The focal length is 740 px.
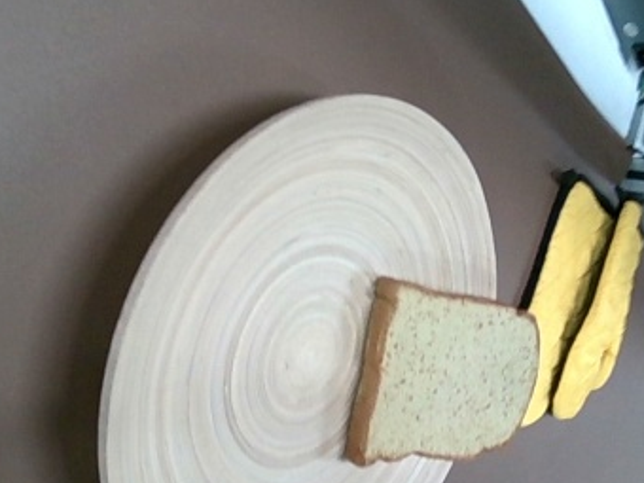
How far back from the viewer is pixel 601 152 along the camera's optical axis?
69.2cm

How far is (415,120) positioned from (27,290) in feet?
0.727

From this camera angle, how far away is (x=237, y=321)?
374mm

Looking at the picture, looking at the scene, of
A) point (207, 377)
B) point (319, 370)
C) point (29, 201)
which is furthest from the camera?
point (319, 370)

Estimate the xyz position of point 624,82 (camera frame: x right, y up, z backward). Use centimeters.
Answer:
(29.7, 15.6, -71.4)

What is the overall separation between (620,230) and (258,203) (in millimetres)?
453

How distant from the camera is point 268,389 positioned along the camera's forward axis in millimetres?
404

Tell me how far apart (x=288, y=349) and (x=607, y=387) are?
544 mm

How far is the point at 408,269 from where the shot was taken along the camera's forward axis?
46.6cm

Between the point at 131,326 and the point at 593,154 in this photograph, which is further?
the point at 593,154

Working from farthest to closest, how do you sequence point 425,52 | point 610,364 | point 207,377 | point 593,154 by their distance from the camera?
point 610,364 > point 593,154 > point 425,52 > point 207,377

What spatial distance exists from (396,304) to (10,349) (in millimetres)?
222

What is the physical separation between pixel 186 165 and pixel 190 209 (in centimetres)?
4.5

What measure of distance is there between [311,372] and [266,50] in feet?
0.597

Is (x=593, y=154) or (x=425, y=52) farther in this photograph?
(x=593, y=154)

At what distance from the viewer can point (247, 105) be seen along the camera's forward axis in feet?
1.231

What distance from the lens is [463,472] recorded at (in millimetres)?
603

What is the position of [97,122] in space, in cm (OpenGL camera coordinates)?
(-9.4, 5.0, -31.5)

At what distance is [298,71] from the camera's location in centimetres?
39.6

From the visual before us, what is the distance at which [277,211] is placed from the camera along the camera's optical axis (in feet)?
1.215

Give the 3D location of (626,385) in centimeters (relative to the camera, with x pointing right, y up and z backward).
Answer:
(37.0, -17.5, -87.0)

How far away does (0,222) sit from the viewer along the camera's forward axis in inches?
11.49

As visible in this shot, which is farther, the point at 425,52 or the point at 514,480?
the point at 514,480
